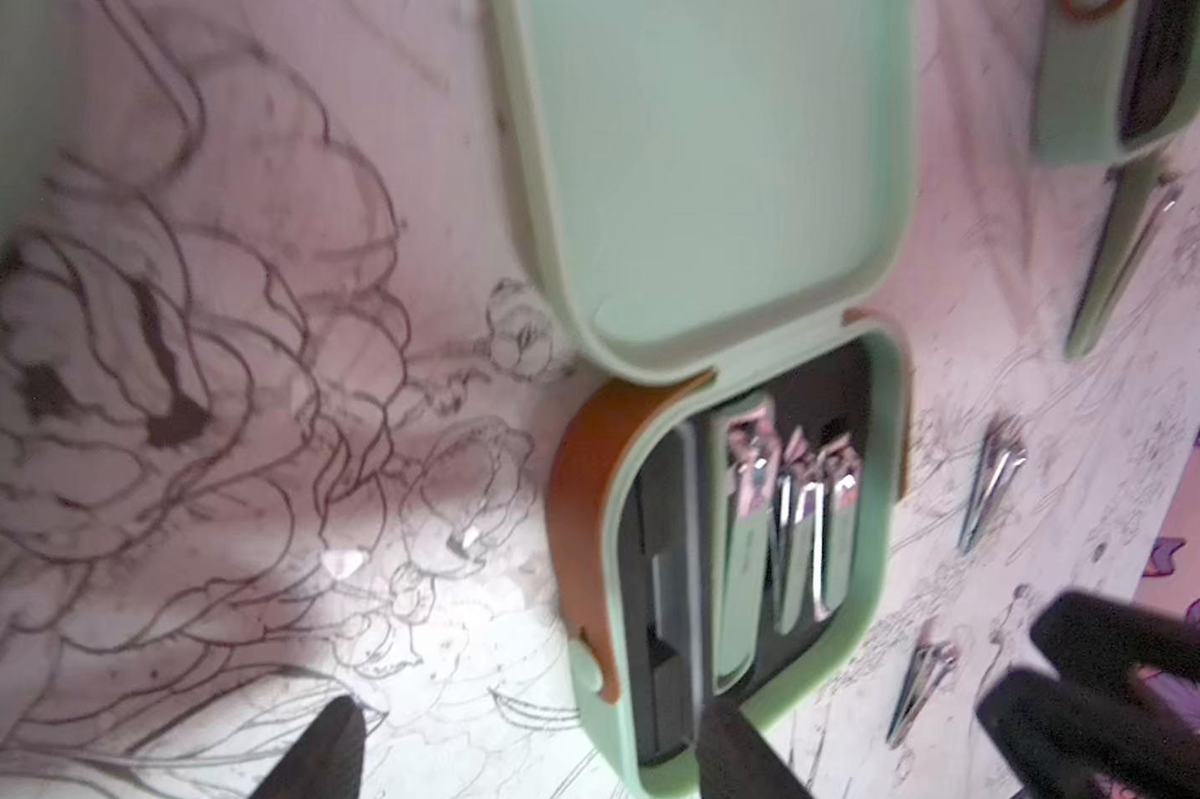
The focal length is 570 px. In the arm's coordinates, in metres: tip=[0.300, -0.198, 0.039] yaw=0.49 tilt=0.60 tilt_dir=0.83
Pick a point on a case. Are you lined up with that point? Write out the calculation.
Case: pixel (707, 44)
Where the gripper would land if lowered vertically: (458, 631)
Gap right in the image ≈ 0.052 m
Gap up in the image ≈ 0.108 m
Image right, in the arm's axes = (cos(yaw), sin(yaw)) = (cos(0.49), sin(0.49)) = (0.882, 0.471)
Image up, in the arm's axes = (-sin(yaw), cos(yaw)) = (-0.471, 0.882)
Move = gap right × image right + gap up × image up = 0.052 × (0.882, 0.471) + 0.108 × (-0.471, 0.882) = (-0.005, 0.120) m
New position = tip + move = (0.300, -0.198) + (-0.005, 0.120) = (0.295, -0.078) m
Distance to move = √((-0.005)² + 0.120²) = 0.120 m
Lined up (within 0.02 m)? 0.120 ≥ 0.02, so no
